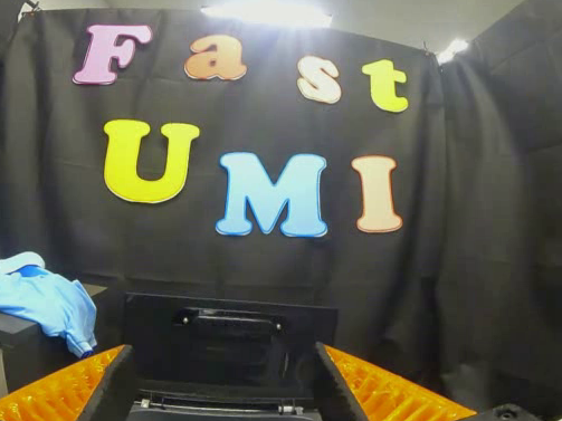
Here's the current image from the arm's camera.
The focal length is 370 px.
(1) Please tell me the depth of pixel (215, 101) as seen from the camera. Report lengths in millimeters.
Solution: 1218 millimeters
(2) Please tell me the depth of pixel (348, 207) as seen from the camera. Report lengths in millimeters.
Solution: 1213 millimeters
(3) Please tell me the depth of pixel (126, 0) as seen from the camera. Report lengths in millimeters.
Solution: 2400 millimeters
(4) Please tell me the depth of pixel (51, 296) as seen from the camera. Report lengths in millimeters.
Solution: 372 millimeters
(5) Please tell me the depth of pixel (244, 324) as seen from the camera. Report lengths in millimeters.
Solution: 568 millimeters
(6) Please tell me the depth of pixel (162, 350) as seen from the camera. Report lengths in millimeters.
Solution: 532 millimeters
